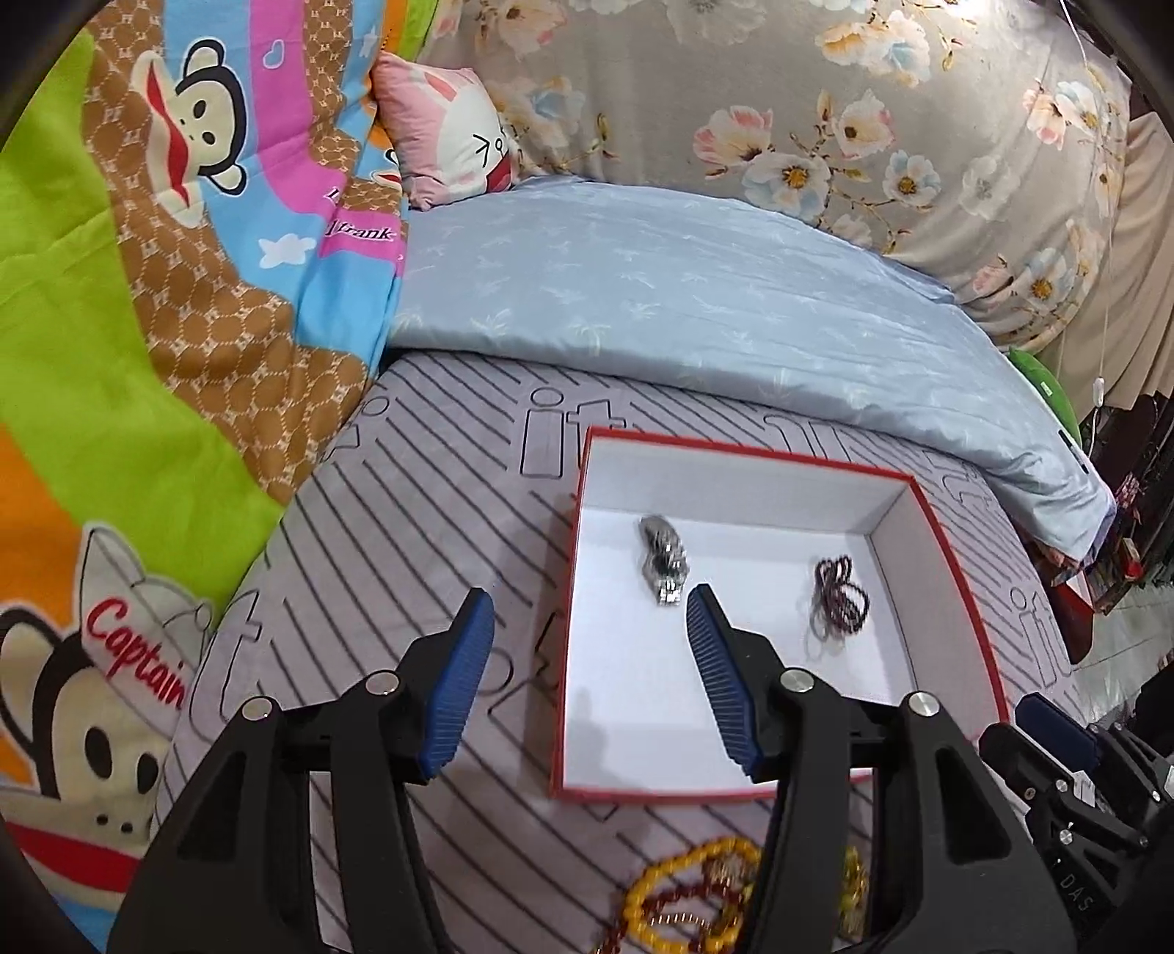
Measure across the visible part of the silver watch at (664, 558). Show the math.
True size ≈ 5.3 cm
Endpoints: (662, 516), (668, 605)
Size in the image = √((668 - 662)² + (605 - 516)²) = 89 px
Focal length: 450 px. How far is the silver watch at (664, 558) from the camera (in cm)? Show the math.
Distance = focal length × true size / size in the image = 450 × 5.3 / 89 = 26.8 cm
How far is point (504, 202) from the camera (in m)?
0.741
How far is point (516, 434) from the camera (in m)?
0.331
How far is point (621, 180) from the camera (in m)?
0.930
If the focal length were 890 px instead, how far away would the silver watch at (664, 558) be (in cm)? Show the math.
Distance = focal length × true size / size in the image = 890 × 5.3 / 89 = 53.0 cm
